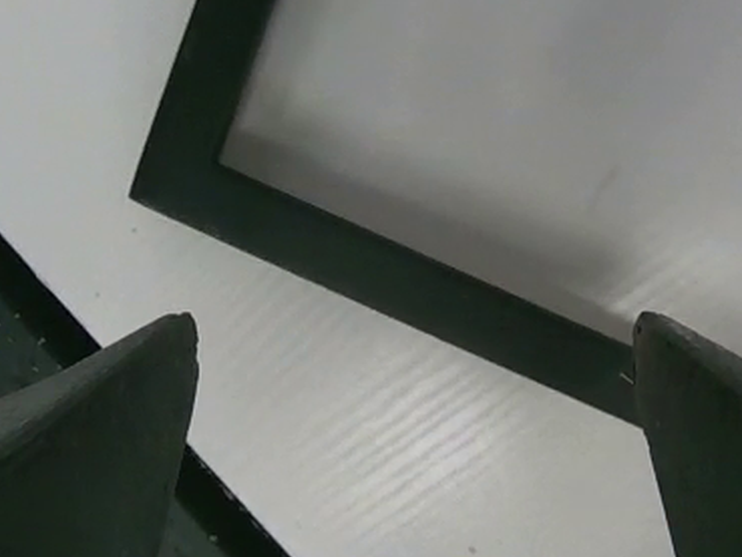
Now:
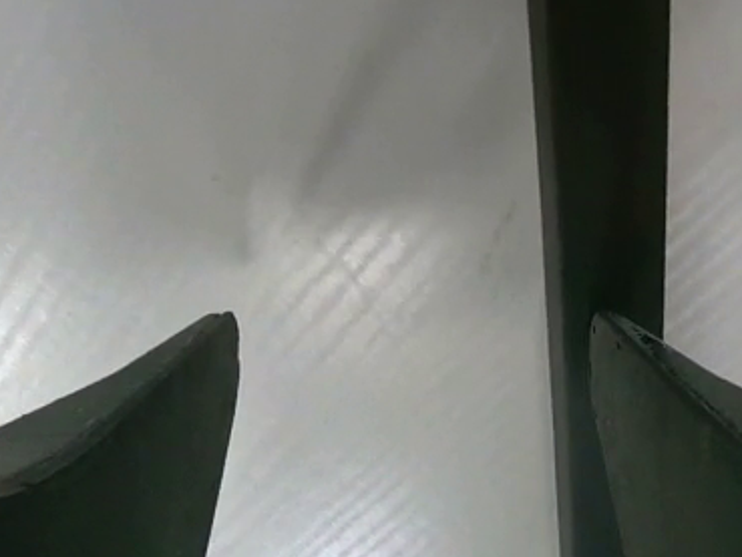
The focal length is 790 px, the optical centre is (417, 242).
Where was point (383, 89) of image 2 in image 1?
[538, 58]
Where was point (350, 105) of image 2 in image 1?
[515, 65]
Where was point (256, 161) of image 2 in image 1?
[445, 94]
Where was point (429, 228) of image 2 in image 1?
[550, 163]
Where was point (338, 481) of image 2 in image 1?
[441, 367]
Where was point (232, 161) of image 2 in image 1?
[429, 91]
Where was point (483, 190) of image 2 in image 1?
[592, 141]
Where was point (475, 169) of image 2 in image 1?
[589, 125]
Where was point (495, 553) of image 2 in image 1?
[550, 468]
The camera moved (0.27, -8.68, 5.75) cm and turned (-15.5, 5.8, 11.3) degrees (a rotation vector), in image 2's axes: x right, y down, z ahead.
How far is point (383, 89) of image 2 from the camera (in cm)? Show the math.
In image 1: (538, 58)
Lens distortion: small
Without the rotation = (538, 58) rotated by (15.5, -5.8, -11.3) degrees = (401, -200)
Parallax in y = -200 − 89 = -289 px
Pixels from centre = -200 − 242 = -442 px
Depth = (focal length × move down − pixels from centre × move ahead) / parallax = (790 × (-8.68) − (-442) × 5.75) / (-289) = (-6857.2 − (-2541.5)) / (-289) = -4315.7 / (-289) = 14.9 cm
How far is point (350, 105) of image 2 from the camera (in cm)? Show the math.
In image 1: (515, 65)
Lens distortion: small
Without the rotation = (515, 65) rotated by (15.5, -5.8, -11.3) degrees = (378, -187)
Parallax in y = -187 − 105 = -292 px
Pixels from centre = -187 − 242 = -429 px
Depth = (focal length × move down − pixels from centre × move ahead) / parallax = (790 × (-8.68) − (-429) × 5.75) / (-292) = (-6857.2 − (-2466.75)) / (-292) = -4390.45 / (-292) = 15.0 cm
